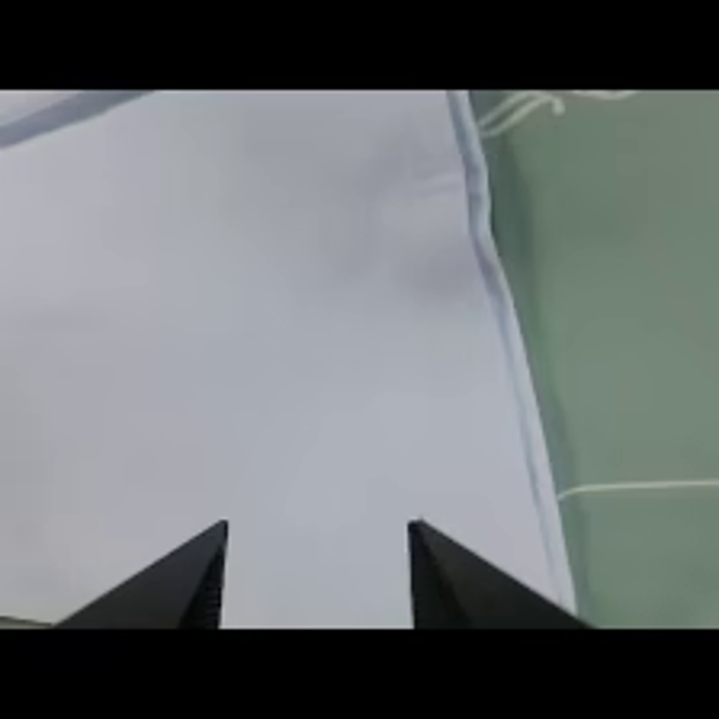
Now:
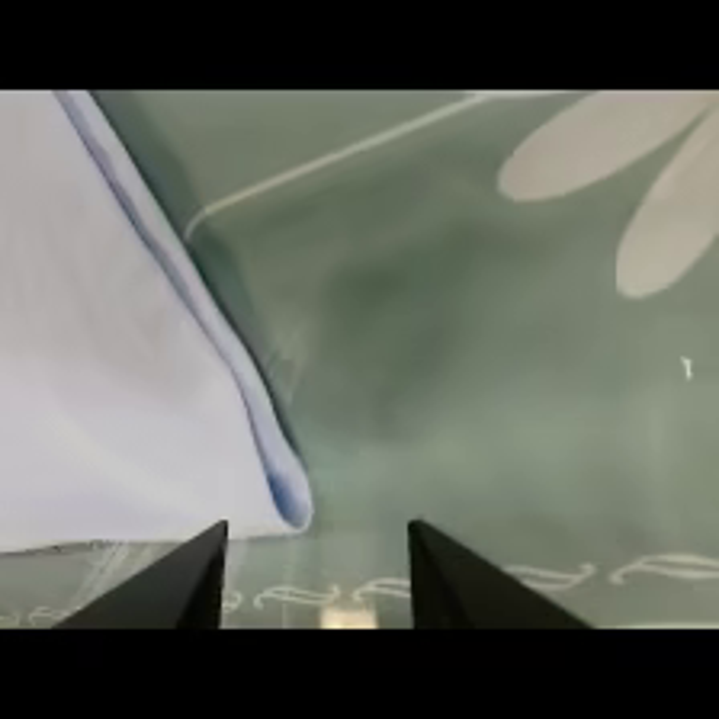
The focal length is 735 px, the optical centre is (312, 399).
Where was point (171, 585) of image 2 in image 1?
on the gripper
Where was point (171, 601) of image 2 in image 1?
on the gripper
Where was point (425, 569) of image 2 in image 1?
on the gripper
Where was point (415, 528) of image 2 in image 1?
on the gripper
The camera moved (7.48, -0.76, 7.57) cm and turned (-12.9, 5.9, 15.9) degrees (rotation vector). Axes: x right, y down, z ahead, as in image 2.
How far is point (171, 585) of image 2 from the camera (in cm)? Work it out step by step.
Match in image 1: it moves with the camera, so can't triangulate
Estimated depth ≈ 14.8 cm
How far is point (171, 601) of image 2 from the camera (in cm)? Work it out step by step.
Match in image 1: it moves with the camera, so can't triangulate
Estimated depth ≈ 14.1 cm
